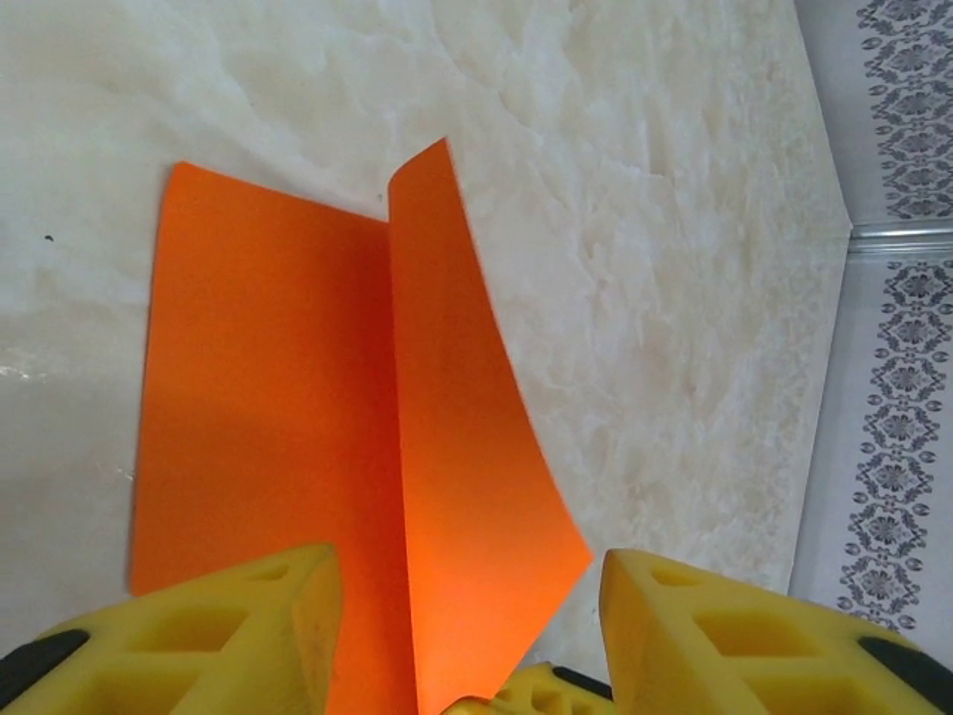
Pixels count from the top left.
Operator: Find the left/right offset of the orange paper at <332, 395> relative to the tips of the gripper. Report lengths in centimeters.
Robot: From here, 3.9 centimeters to the left.
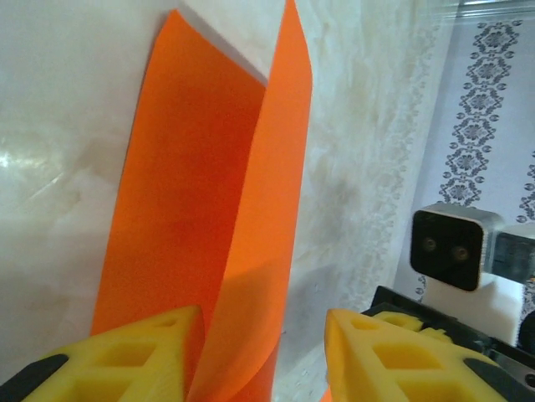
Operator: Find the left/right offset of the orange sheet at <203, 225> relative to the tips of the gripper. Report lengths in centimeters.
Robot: From here, 2.1 centimeters to the left.
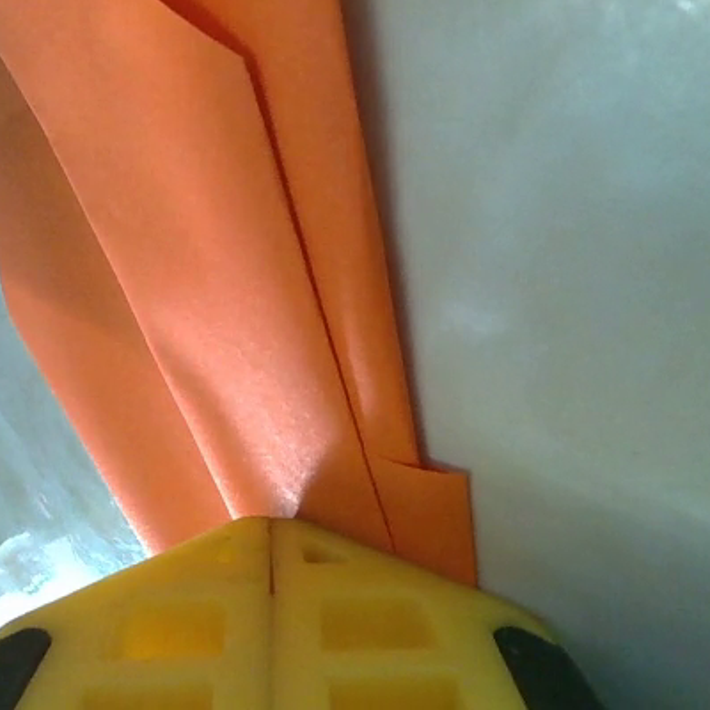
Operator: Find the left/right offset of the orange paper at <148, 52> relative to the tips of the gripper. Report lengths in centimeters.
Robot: From here, 1.3 centimeters to the left.
